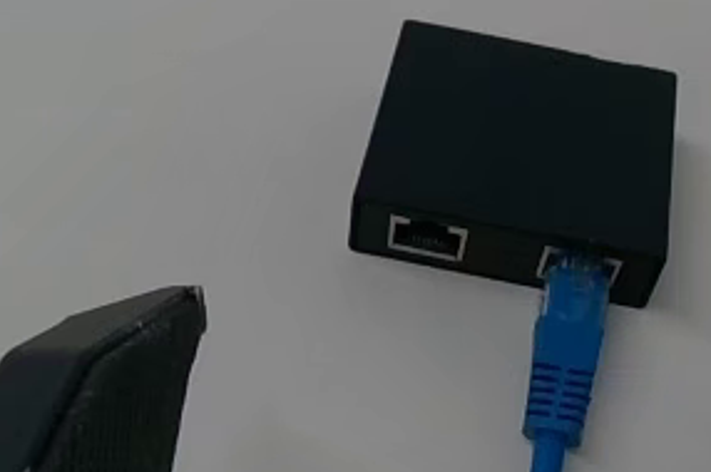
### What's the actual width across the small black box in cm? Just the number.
5.0

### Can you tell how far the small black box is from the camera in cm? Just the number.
16.5

